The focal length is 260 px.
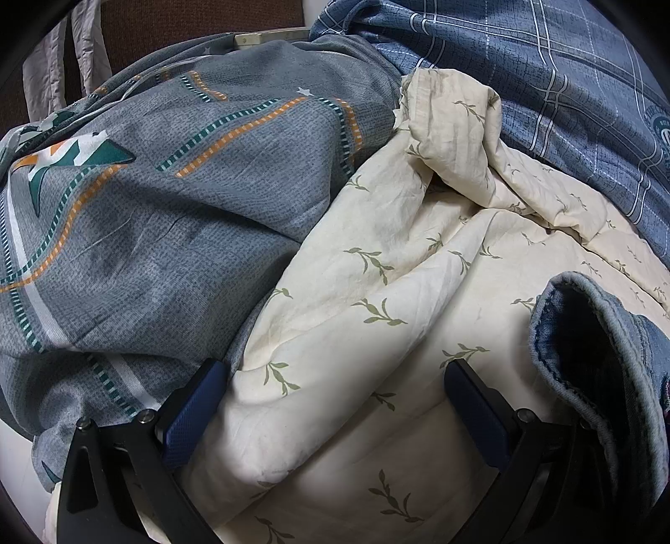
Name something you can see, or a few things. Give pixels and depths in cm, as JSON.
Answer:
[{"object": "grey-blue patterned sheet", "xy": [147, 230], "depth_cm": 8.6}, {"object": "cream leaf-print quilt", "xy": [377, 293], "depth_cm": 10.5}]

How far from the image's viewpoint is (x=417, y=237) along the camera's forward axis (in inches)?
5.10

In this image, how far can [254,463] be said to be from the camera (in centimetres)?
6.5

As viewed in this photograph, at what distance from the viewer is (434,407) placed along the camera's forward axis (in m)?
0.09

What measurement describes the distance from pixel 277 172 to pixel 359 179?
0.04m

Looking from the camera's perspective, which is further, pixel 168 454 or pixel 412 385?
pixel 412 385

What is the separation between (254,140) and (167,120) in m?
0.05

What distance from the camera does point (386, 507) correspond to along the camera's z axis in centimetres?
6.5

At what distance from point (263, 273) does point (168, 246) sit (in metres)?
0.04

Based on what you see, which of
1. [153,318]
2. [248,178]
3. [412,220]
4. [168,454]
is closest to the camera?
[168,454]

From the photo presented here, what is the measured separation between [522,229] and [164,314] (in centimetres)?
21.6

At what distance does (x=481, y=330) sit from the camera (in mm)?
108

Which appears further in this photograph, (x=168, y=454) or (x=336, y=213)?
(x=336, y=213)

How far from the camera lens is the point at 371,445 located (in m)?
0.08

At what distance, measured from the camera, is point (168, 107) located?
97 millimetres

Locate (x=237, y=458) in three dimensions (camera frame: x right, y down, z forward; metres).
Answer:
(-0.031, 0.055, 0.066)

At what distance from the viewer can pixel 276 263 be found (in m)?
0.12

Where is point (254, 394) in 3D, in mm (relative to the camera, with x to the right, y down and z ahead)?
(-29, 38, 85)
